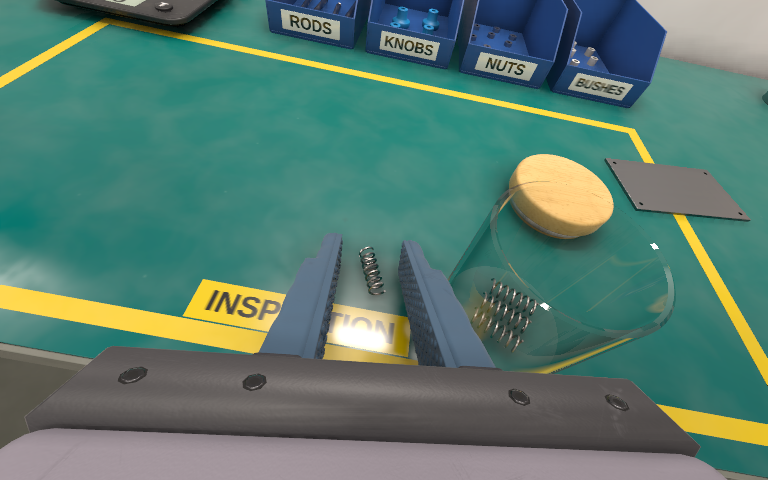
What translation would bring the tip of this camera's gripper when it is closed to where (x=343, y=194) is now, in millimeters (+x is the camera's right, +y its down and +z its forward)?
(-23, -45, 41)

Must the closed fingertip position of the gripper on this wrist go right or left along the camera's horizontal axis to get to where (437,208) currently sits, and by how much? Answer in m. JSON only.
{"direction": "right", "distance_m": 0.052}

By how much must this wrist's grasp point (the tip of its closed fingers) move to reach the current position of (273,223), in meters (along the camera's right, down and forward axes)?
(-0.070, -0.021, 0.015)

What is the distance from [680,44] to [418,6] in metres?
0.444

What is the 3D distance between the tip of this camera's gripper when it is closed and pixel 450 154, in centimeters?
14.5

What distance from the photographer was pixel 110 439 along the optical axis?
51mm

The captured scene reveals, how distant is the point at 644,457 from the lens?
0.060 metres

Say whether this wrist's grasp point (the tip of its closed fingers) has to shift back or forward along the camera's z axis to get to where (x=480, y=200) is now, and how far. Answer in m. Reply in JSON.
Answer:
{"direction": "forward", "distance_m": 0.058}

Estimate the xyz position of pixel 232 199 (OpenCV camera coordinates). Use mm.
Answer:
(-111, -30, 231)

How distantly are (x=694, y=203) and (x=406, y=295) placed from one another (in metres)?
0.319

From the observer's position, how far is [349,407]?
6.3 cm

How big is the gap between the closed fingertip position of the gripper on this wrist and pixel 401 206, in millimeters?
59

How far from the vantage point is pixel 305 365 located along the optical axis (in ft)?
0.238

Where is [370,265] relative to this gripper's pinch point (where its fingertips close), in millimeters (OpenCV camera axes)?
(0, 7, -6)

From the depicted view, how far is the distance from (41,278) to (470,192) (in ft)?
0.956

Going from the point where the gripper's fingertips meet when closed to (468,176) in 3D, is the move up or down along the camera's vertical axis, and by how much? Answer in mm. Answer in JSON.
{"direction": "up", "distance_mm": 66}

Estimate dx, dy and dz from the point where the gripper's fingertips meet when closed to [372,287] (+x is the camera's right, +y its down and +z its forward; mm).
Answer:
(2, 20, -13)

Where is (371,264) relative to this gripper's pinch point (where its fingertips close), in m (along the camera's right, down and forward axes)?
(0.001, 0.007, -0.006)

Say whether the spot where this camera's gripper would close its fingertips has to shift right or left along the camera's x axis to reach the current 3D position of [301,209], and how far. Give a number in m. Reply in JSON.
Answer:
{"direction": "left", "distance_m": 0.053}
